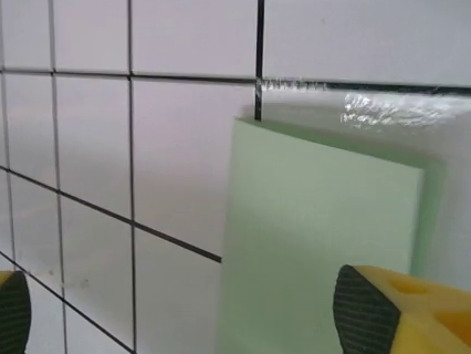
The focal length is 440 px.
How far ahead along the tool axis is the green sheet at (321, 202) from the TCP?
9.3 centimeters
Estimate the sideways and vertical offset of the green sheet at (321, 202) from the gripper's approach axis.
Right 6.5 centimeters / down 4.5 centimeters
